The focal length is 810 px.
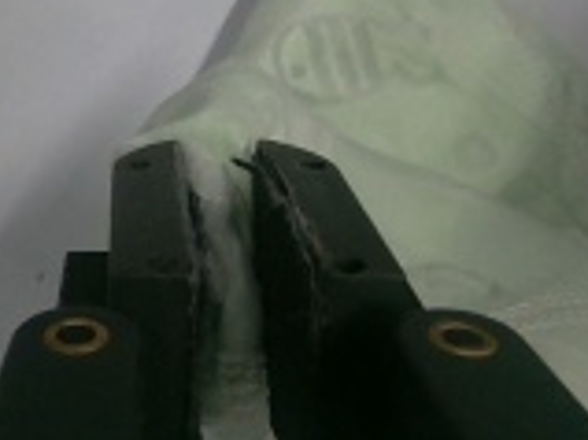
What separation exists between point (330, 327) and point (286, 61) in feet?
0.336

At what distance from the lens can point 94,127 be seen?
15.8 centimetres

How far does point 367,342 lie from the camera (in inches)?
2.74

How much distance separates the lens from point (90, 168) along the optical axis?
154 mm

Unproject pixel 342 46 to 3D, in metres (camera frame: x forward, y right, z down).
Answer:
(0.168, 0.009, -0.036)

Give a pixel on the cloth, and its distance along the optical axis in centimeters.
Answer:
[438,112], 16.9 centimeters

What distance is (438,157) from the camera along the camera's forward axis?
0.539ft

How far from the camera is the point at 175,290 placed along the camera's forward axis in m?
0.070

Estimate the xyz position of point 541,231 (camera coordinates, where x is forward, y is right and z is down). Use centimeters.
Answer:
(15.8, 4.4, 0.2)

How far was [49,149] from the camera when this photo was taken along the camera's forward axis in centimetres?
15.2

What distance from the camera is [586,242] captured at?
16.1 centimetres

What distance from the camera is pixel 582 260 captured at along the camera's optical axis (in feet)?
0.524
